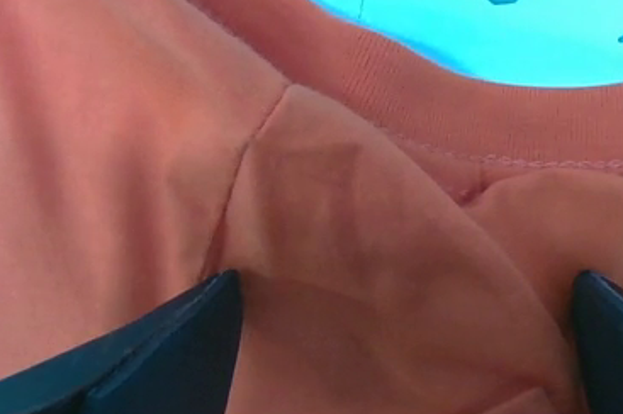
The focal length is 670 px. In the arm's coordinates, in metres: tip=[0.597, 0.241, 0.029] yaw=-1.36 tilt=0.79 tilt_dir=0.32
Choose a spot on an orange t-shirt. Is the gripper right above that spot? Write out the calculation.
Orange t-shirt: pixel (172, 123)
Going straight down, the gripper lands at: (404, 285)
Error right in the image: about -0.046 m
Error up in the image: about 0.035 m
Image right, in the arm's axes = (cos(yaw), sin(yaw)) = (cos(-1.36), sin(-1.36)) = (0.209, -0.978)
Image up, in the arm's axes = (-sin(yaw), cos(yaw)) = (0.978, 0.209)
Move = error right * image right + error up * image up = -0.046 * (0.209, -0.978) + 0.035 * (0.978, 0.209) = (0.025, 0.052) m
New position = tip + move = (0.597, 0.241) + (0.025, 0.052) = (0.622, 0.293) m
Length of the move = sqrt(0.025^2 + 0.052^2) = 0.058 m
Lined up (within 0.02 m)? 0.058 >= 0.02, so no
